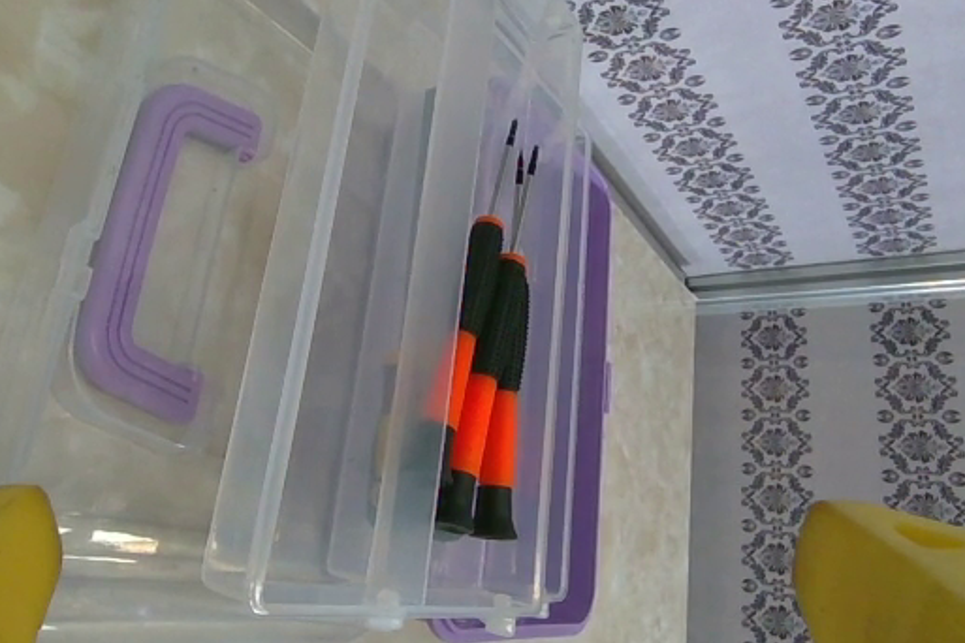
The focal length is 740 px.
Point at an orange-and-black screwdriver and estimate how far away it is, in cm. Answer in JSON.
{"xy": [495, 348], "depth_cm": 24.4}
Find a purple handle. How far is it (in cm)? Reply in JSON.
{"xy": [157, 386], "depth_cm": 27.4}
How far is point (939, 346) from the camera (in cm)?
74.2
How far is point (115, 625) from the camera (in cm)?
25.5
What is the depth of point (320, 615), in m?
0.166
